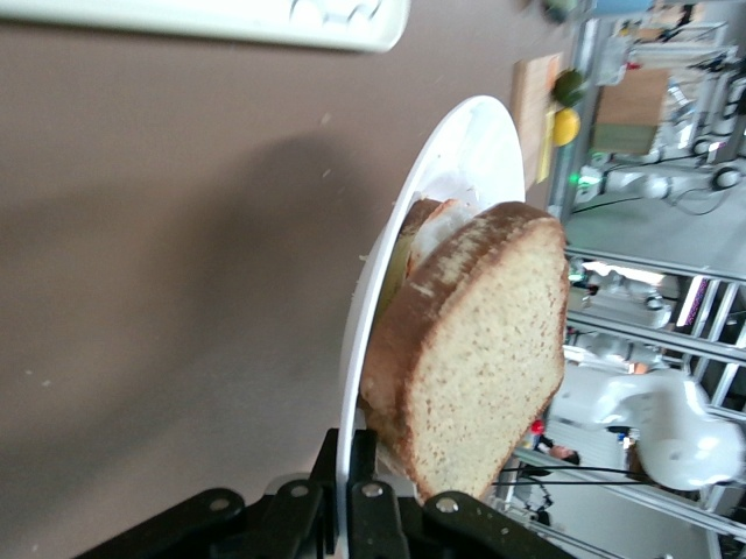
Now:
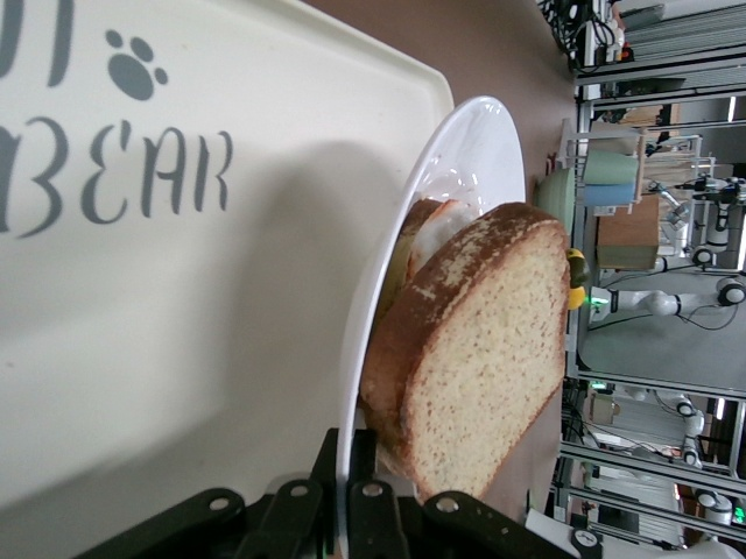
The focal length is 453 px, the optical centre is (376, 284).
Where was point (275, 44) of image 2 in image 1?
out of view
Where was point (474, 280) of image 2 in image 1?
moved
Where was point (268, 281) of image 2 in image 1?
out of view
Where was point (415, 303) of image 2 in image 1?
moved
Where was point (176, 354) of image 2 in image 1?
out of view
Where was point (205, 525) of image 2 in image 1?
on the gripper
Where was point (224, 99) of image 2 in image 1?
out of view
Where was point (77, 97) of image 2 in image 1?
out of view
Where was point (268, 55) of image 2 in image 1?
out of view
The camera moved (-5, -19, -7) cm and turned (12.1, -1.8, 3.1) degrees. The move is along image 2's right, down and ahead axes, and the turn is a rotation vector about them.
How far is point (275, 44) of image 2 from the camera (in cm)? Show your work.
Match in image 1: out of view, so can't triangulate
Estimated depth ≈ 19.5 cm
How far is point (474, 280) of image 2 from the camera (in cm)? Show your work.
Match in image 1: it moved, so can't triangulate
Estimated depth ≈ 13.5 cm
